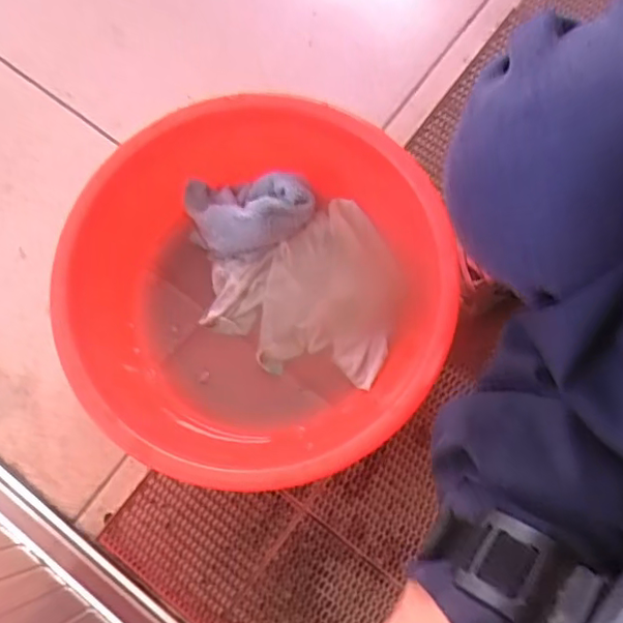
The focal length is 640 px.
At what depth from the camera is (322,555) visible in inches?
24.75

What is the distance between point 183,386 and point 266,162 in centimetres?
24.8

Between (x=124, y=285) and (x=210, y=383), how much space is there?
13.5cm

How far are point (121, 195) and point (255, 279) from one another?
0.520 feet

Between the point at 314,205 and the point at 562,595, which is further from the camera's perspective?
the point at 314,205

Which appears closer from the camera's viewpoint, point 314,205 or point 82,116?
point 314,205

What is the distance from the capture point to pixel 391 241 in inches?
25.03

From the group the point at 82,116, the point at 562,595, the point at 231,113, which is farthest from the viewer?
the point at 82,116

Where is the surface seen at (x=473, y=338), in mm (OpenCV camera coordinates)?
(166, 28, 652)

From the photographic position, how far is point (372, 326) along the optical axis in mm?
648

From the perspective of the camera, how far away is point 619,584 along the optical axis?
0.25 metres

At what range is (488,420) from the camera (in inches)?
11.36

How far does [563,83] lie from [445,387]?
458 millimetres

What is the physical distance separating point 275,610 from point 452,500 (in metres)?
0.40

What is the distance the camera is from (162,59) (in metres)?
0.85

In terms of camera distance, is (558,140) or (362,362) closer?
(558,140)

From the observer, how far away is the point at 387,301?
2.116 feet

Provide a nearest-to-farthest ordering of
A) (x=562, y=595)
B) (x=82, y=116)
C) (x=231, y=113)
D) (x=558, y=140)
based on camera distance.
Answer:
(x=558, y=140)
(x=562, y=595)
(x=231, y=113)
(x=82, y=116)

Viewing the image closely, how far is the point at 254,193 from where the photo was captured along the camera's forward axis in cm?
65.9

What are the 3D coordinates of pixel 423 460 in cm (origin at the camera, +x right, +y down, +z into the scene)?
(11.4, 15.1, 64.5)

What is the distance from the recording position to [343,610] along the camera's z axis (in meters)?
0.62

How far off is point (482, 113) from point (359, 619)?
523 millimetres

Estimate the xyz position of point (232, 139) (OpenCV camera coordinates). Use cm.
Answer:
(-8.0, -17.5, 64.5)
